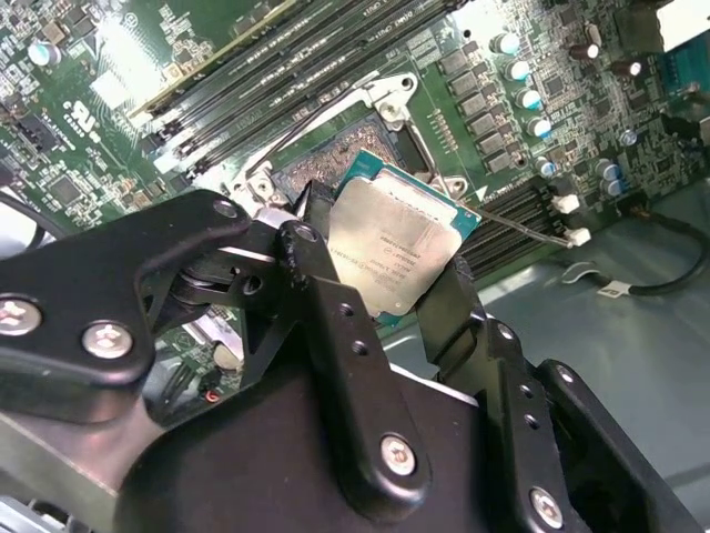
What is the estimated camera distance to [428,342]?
0.462ft

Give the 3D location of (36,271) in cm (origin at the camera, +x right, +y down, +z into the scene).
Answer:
(-4.8, 0.1, 6.6)

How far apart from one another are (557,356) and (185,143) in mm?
194

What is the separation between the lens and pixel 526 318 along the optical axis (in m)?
0.225

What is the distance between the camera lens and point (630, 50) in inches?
7.56

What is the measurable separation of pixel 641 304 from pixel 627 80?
103mm

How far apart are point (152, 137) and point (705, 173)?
0.271 metres

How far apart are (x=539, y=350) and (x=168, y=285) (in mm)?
172

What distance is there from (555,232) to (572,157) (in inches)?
1.54

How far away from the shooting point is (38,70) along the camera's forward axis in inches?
7.54

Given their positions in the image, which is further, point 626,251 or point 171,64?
point 626,251

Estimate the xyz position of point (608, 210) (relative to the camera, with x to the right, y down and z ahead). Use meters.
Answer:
(0.136, -0.028, 0.232)

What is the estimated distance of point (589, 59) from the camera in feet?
0.615

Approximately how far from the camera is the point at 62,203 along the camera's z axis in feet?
0.722

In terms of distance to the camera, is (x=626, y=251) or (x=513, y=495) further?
(x=626, y=251)

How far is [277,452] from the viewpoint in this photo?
63 millimetres

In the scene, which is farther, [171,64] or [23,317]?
[171,64]

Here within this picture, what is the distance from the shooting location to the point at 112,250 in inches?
3.05

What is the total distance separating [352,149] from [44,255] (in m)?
0.158

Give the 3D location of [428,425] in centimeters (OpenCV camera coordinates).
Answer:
(1.4, 3.0, 8.2)

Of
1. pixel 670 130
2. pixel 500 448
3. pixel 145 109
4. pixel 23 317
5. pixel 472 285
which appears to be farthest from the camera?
pixel 670 130

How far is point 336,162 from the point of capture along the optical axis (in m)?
0.212

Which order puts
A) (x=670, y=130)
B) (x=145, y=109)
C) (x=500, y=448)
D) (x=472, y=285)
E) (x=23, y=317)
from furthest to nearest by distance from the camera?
(x=670, y=130)
(x=145, y=109)
(x=472, y=285)
(x=500, y=448)
(x=23, y=317)
